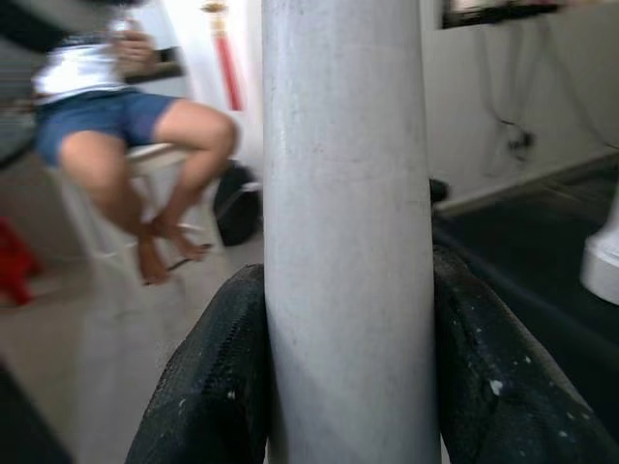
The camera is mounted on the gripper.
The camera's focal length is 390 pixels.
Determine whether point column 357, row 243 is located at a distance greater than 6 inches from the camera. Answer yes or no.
No

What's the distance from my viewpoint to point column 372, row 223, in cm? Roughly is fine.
6

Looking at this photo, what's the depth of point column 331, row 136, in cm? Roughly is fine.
6

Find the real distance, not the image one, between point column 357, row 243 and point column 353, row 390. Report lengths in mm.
24

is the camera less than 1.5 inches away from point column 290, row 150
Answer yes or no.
No

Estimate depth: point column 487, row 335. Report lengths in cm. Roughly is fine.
6

